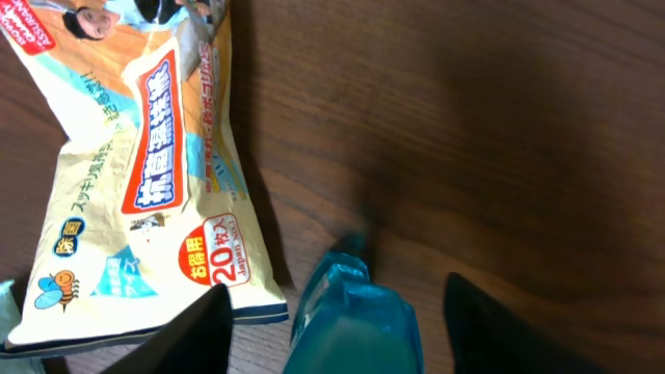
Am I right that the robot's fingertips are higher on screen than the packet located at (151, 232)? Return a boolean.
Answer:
false
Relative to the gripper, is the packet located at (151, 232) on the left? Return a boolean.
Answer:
true
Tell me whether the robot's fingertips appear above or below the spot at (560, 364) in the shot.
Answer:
above
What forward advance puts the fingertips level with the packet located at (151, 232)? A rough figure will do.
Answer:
65 mm
